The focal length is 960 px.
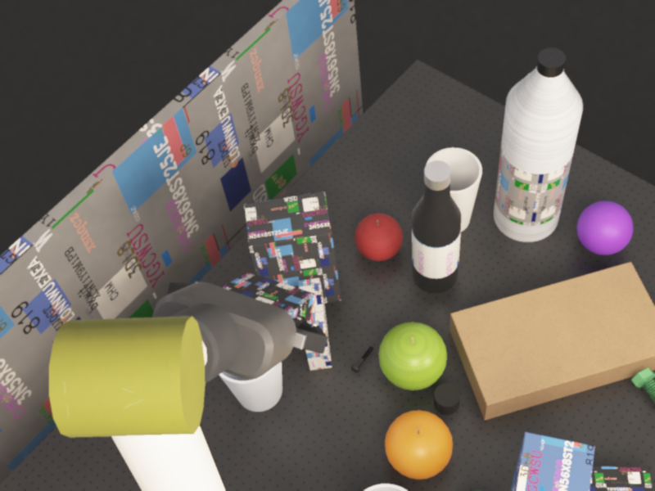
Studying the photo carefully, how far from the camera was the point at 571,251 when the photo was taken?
4.221 ft

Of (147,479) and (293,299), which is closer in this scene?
(147,479)

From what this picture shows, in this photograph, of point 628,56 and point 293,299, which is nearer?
point 293,299

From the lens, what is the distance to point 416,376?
45.17 inches

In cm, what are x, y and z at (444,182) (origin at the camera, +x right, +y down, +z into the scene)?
(13.2, -7.1, 108.8)

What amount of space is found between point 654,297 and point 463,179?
0.950 feet

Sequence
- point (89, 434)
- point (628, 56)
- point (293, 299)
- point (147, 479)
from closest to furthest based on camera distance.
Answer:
point (89, 434) → point (147, 479) → point (293, 299) → point (628, 56)

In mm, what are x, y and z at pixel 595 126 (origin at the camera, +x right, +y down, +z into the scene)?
(612, -272, 2203)

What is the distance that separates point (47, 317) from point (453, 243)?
557 millimetres

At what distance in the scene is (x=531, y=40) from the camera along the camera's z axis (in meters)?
2.36

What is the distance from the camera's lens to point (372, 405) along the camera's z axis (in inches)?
47.01

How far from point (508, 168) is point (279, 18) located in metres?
0.41

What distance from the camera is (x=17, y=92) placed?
2408mm

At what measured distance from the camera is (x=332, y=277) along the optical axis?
122.3cm

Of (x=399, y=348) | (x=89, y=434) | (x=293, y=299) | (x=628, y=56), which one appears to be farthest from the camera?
(x=628, y=56)

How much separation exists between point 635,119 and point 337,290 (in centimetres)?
122.8

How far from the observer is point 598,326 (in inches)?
46.17

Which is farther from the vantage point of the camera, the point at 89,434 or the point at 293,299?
the point at 293,299

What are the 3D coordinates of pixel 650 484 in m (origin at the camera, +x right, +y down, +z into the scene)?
(0.356, 0.264, 1.063)

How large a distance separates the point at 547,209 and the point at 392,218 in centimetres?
20.1

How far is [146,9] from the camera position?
8.286 feet

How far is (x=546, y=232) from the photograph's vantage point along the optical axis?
1.29 m

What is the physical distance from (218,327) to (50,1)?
2.08 m
